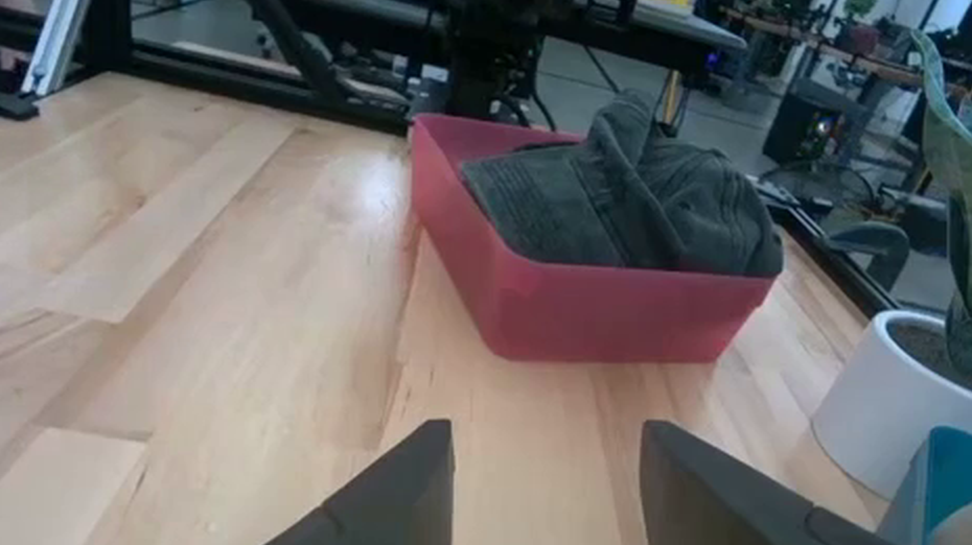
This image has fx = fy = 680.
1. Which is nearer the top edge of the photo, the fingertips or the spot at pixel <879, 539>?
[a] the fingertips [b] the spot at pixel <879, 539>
[a] the fingertips
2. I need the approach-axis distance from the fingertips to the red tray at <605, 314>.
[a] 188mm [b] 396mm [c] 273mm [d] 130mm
[c] 273mm
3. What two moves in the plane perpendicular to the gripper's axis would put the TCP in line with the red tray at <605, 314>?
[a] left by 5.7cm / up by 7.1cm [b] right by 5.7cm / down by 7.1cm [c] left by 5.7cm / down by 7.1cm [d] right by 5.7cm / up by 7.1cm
[b] right by 5.7cm / down by 7.1cm
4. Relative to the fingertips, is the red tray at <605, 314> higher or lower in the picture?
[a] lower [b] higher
[b] higher
